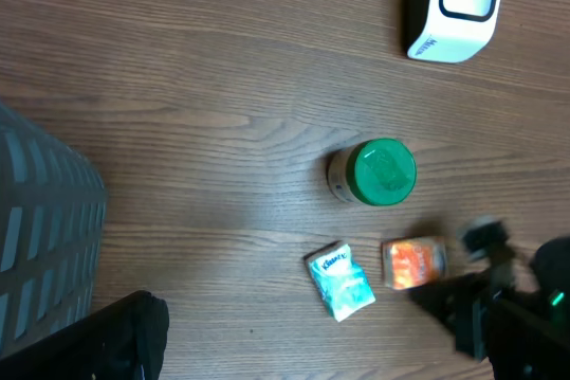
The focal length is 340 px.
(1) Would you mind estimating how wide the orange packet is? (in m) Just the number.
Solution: 0.054
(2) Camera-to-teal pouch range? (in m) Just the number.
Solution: 0.369
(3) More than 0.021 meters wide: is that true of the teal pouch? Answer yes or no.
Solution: Yes.
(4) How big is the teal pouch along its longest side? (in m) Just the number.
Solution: 0.076
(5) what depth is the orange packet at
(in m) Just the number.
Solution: 0.403
